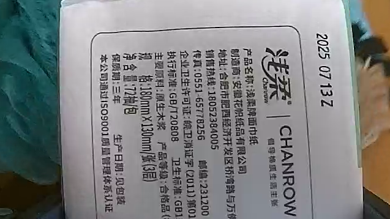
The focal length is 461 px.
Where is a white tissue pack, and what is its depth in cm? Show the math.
Location: (211, 133)
Edge pixels: (62, 163), (359, 156)
Apparent size = √((359 - 62)² + (163 - 156)²) = 297 px
Physical size ≈ 7.9 cm
Depth = focal length × physical size / apparent size = 461 × 7.9 / 297 = 12.3 cm
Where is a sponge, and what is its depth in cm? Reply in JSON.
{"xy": [9, 48], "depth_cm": 16.9}
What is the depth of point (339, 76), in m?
0.123
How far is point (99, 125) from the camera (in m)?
0.114
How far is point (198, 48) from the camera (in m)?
0.119
